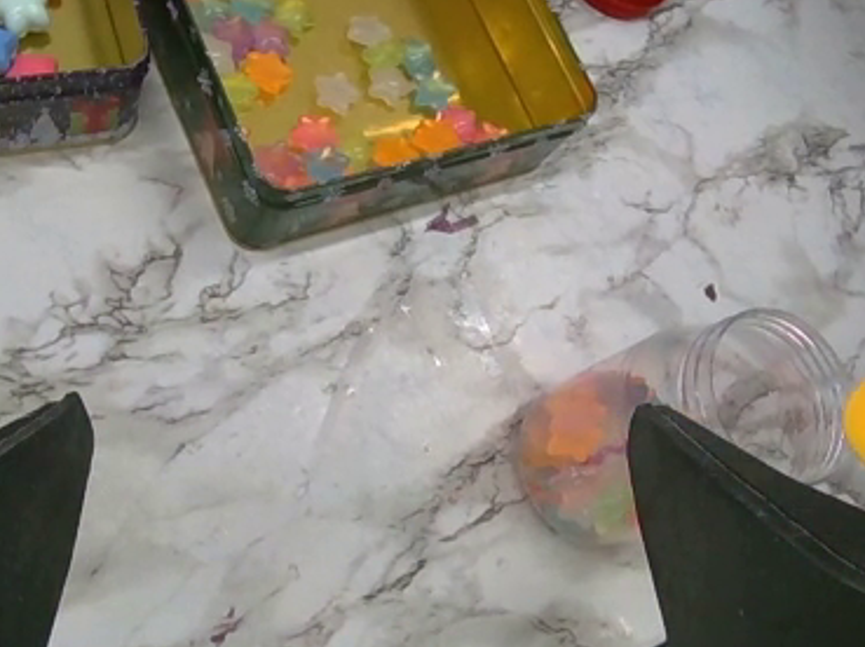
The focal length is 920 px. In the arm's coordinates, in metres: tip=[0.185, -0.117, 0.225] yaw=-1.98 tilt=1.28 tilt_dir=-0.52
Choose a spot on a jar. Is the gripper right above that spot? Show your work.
Jar: at (791, 413)
Spot straight below the gripper: (176, 571)
Offset right in the picture: about 0.183 m
Offset up in the picture: about 0.046 m
Picture right, in the arm's axes = (cos(yaw), sin(yaw)) = (cos(-1.98), sin(-1.98)) = (-0.398, -0.917)
Picture up, in the arm's axes = (-sin(yaw), cos(yaw)) = (0.917, -0.398)
Move = offset right * picture right + offset up * picture up = 0.183 * (-0.398, -0.917) + 0.046 * (0.917, -0.398) = (-0.031, -0.186) m
Goal = tip + move = (0.185, -0.117) + (-0.031, -0.186) = (0.154, -0.303) m
Length of the move = sqrt((-0.031)^2 + (-0.186)^2) = 0.189 m
Lined up (within 0.02 m)? 0.189 >= 0.02, so no
